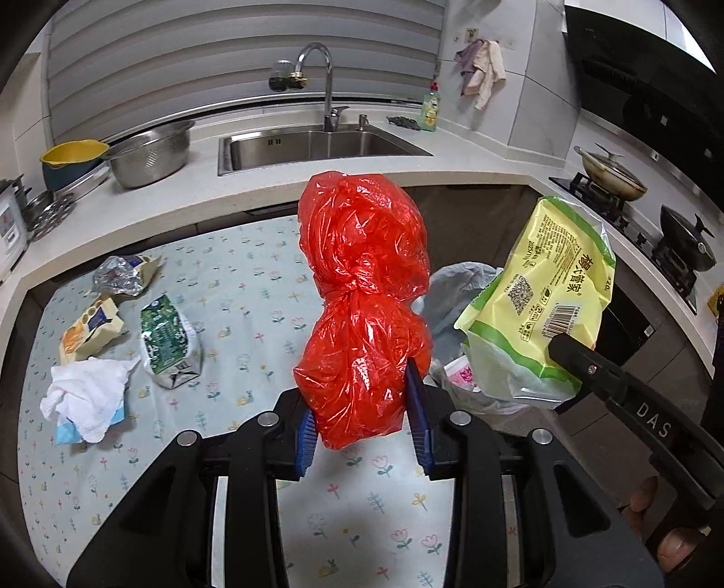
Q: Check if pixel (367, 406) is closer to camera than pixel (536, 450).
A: no
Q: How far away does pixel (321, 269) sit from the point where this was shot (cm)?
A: ~12.6 centimetres
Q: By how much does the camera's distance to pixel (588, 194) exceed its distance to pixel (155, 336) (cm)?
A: ~50.6 centimetres
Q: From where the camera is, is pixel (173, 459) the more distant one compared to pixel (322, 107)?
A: no
